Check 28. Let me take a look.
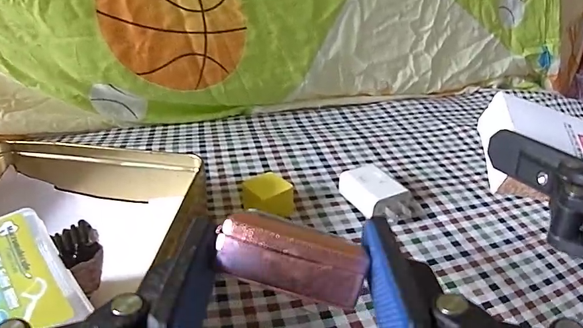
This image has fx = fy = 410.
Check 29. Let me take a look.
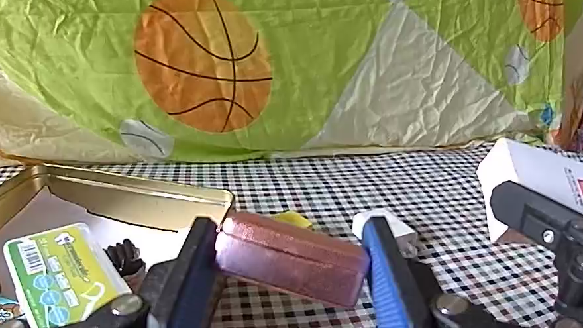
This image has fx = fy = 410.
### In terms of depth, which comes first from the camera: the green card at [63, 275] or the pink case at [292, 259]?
The pink case is closest.

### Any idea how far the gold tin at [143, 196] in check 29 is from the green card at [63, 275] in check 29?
It's about 160 mm.

